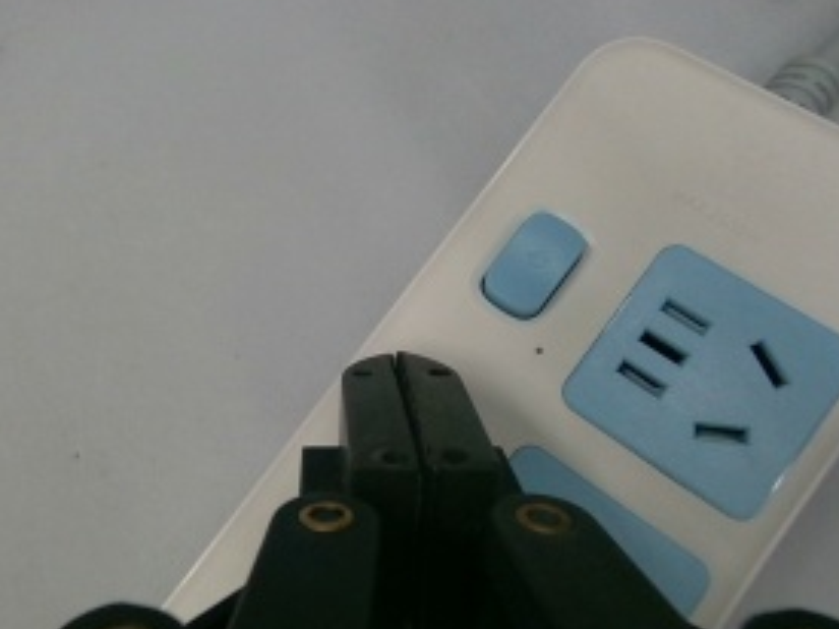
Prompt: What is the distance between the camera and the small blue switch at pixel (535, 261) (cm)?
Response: roughly 11.2 centimeters

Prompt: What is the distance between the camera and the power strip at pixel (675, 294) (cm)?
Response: roughly 10.8 centimeters

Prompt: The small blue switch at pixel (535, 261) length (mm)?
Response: roughly 18 millimeters

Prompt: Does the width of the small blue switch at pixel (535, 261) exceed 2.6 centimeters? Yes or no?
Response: no

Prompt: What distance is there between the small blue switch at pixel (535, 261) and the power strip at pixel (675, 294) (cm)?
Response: roughly 2.3 centimeters

